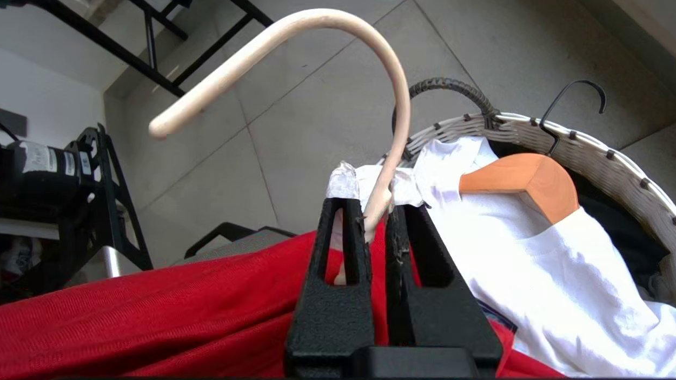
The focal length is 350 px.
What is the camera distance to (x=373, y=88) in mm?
927

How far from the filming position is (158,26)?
1473mm

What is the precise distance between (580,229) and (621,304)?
7.2 cm

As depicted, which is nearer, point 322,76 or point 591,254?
point 591,254

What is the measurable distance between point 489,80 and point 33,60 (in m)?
1.651

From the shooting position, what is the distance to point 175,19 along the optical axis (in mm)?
1491

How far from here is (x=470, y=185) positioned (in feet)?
1.335

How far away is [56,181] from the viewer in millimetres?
499

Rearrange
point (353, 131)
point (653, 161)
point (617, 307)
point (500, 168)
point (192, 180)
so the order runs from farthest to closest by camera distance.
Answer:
point (192, 180) > point (353, 131) > point (653, 161) > point (500, 168) > point (617, 307)

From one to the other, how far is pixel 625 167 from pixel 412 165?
0.234 meters

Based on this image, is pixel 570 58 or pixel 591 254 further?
pixel 570 58

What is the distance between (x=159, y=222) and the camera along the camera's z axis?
4.168 feet

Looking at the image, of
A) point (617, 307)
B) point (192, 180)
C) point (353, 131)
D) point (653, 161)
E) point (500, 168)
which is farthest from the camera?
point (192, 180)

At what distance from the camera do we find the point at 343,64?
3.277 feet

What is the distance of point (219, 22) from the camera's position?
1355mm

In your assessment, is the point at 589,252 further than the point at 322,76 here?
No

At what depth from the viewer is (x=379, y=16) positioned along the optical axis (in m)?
0.970

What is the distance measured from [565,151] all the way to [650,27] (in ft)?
1.236

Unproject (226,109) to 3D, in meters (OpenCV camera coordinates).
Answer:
(-0.389, -0.281, 1.220)

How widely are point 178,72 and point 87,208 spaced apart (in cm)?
105.2

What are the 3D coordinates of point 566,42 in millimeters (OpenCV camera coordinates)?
(472, -306, 711)

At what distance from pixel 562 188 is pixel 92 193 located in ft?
2.052

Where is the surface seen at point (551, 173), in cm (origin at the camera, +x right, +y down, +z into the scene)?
(22.7, -1.7, 36.6)
